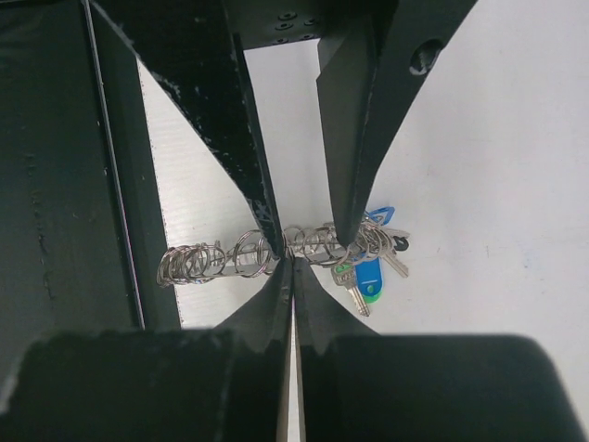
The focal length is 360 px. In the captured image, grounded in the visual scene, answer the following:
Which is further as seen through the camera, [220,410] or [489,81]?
[489,81]

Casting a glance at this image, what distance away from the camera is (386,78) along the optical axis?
0.090 meters

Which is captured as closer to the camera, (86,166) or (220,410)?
(220,410)

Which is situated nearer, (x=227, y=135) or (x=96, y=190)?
(x=227, y=135)

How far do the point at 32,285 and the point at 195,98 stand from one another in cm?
29.3

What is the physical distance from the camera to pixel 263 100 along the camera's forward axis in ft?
0.982

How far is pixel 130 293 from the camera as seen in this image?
0.297 m

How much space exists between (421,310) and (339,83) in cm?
24.6

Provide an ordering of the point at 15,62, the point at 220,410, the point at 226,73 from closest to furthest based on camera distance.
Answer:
the point at 220,410 < the point at 226,73 < the point at 15,62

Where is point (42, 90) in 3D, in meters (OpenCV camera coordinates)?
(-0.202, -0.104, 0.289)

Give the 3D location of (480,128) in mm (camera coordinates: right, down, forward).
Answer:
(158, -79, 306)

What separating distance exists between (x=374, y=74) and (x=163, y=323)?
0.904 feet

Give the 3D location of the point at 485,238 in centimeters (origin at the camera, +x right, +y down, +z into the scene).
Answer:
(16.4, 1.5, 30.8)

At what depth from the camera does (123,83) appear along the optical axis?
0.973 feet

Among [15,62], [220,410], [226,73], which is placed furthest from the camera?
[15,62]

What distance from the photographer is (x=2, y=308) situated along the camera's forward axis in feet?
0.950

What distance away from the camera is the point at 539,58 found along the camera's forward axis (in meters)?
0.308

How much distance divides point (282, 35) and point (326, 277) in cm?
21.9

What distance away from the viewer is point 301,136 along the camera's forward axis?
0.987 feet

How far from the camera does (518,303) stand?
30.9 centimetres

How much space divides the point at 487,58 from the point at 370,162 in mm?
267

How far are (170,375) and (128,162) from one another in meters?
0.301

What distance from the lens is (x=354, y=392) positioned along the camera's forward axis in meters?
0.030
